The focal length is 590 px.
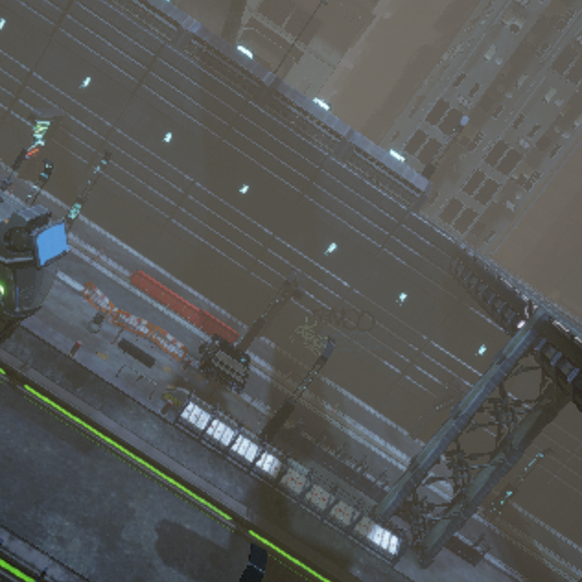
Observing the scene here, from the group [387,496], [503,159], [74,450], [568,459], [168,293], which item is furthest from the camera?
[503,159]

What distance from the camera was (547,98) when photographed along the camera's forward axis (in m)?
47.5

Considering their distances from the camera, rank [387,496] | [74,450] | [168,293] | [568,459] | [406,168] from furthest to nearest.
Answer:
[568,459]
[406,168]
[168,293]
[387,496]
[74,450]

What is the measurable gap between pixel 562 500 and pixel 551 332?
24068mm

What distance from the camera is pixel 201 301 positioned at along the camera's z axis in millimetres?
37196

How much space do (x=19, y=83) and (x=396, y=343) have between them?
28705 millimetres

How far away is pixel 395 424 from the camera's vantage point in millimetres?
40292

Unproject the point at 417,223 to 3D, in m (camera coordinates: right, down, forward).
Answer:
(7.70, -4.37, 36.48)

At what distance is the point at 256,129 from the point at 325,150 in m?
4.38

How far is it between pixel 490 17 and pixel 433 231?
22.6m

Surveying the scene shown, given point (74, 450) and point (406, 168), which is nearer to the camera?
point (74, 450)

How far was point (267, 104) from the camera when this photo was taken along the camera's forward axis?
34951 millimetres

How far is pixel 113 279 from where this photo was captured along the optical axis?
3186 cm

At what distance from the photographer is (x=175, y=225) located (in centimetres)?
3670

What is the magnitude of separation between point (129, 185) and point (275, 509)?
21.1m

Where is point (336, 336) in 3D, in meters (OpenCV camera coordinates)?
(2.79, 2.61, 38.68)

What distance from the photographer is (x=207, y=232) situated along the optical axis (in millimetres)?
36827

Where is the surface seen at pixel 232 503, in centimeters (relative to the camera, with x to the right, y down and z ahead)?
(-225, 777, 2328)

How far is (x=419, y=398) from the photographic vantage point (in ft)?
131

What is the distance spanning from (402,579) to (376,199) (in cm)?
2000

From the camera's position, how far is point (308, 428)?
31.8 meters

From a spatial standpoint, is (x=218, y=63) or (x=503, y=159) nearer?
(x=218, y=63)

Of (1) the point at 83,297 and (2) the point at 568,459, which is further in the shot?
(2) the point at 568,459
